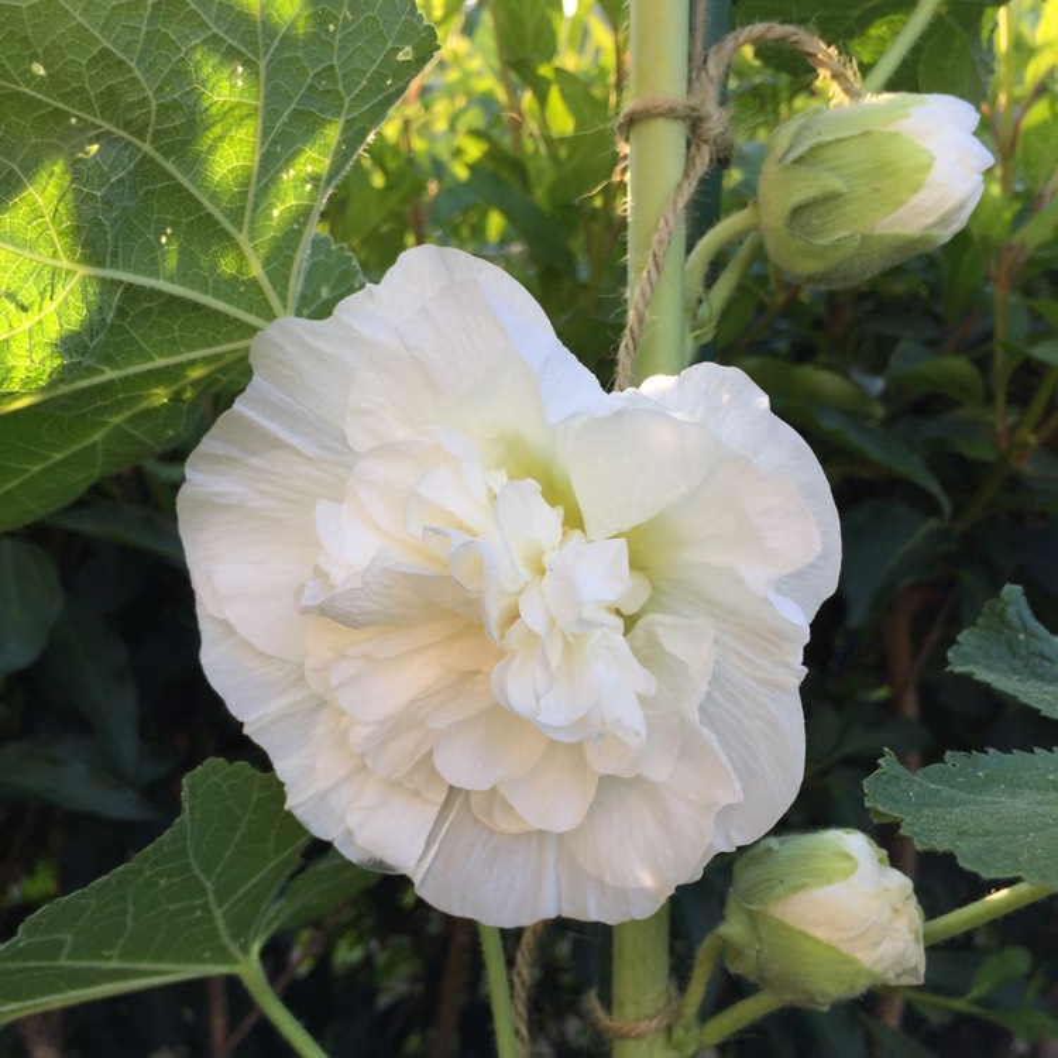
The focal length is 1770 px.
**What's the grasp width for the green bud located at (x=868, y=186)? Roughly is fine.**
about 27 mm

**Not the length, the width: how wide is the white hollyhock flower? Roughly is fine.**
about 102 mm

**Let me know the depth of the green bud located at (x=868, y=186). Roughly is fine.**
about 284 mm

